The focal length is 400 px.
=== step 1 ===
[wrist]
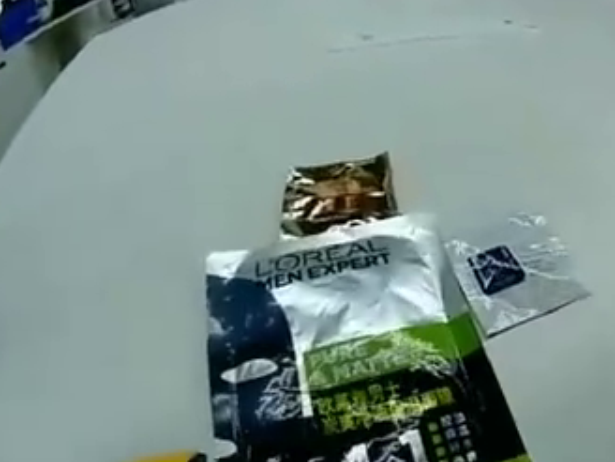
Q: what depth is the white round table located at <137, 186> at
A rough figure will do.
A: 28 centimeters.
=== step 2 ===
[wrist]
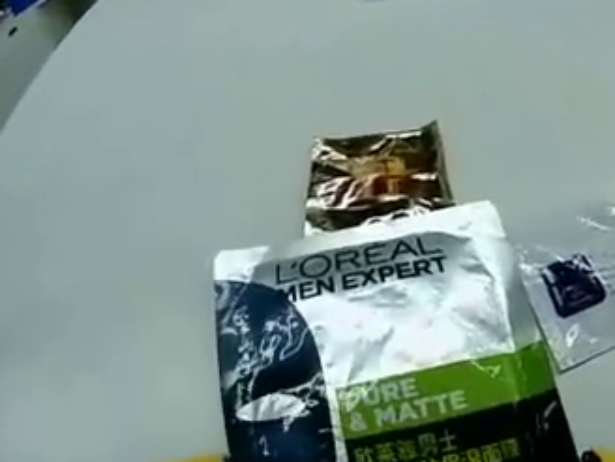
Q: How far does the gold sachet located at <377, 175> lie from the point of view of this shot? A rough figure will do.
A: 18 centimeters.
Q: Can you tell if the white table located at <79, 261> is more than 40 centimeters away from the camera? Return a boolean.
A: False
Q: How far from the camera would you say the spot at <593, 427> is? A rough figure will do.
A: 10 centimeters.
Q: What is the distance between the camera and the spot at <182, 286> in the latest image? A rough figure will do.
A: 17 centimeters.
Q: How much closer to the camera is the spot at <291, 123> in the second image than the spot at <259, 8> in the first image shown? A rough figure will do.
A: 35 centimeters.
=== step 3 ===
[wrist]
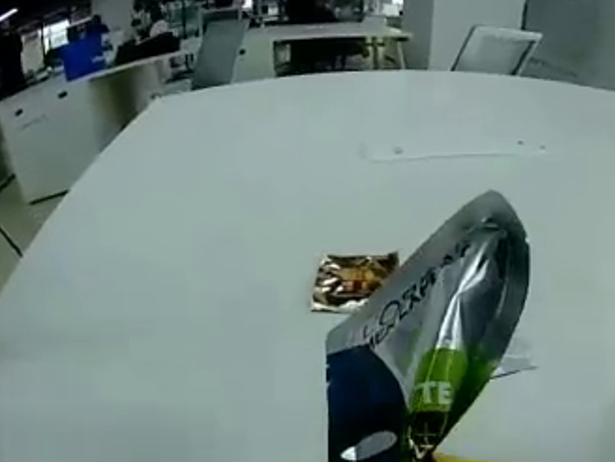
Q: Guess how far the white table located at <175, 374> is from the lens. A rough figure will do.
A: 24 centimeters.
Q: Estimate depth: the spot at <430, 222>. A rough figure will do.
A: 36 centimeters.
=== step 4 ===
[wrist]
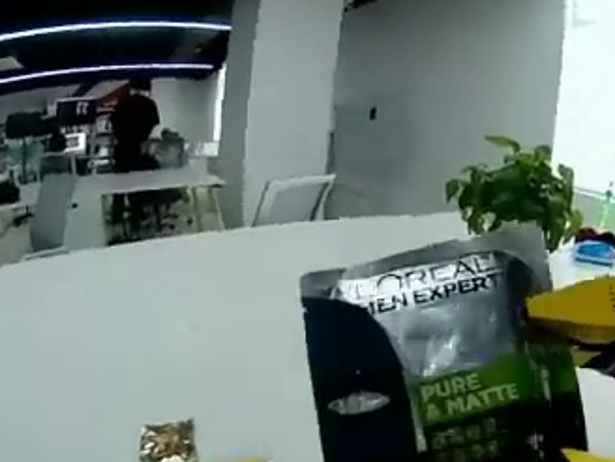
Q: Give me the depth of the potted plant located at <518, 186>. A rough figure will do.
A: 91 centimeters.
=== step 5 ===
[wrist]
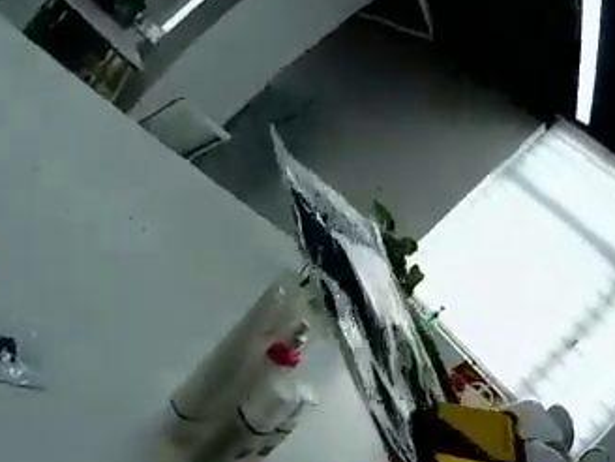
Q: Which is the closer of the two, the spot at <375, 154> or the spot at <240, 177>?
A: The spot at <375, 154>.
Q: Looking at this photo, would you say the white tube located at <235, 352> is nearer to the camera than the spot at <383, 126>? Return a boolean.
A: True
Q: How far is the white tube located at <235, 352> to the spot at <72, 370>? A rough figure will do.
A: 16 centimeters.
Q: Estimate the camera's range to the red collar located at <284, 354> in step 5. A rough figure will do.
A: 34 centimeters.
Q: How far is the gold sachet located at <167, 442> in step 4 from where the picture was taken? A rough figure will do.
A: 36 centimeters.
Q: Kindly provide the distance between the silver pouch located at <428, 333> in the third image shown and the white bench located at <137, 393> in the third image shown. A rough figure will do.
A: 21 centimeters.
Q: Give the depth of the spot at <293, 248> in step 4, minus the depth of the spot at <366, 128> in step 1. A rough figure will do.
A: 78 centimeters.
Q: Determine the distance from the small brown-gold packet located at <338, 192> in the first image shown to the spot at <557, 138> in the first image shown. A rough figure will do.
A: 17 centimeters.
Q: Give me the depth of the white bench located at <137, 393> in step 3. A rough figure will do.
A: 23 centimeters.
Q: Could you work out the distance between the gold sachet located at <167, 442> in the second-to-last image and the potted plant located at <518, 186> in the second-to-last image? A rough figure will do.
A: 94 centimeters.
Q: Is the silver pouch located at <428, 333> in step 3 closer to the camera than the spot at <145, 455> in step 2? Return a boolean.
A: True
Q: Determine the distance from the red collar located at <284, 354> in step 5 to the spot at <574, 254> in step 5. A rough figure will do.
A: 254 centimeters.
